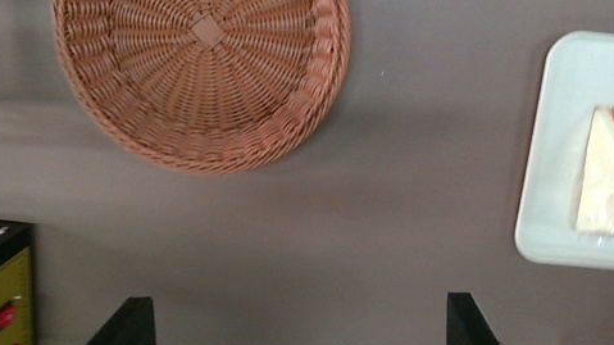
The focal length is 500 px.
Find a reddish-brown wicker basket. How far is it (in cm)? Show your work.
Location: (200, 3)
Endpoints: (55, 22), (349, 22)
Apparent span = 349 − 55 = 294 px
Physical span ≈ 29.1 cm
Distance from the camera = focal length × physical span ÷ apparent span = 500 × 29.1 ÷ 294 = 49.5 cm
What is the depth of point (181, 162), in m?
0.517
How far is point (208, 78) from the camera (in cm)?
53.9
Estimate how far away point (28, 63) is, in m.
0.554
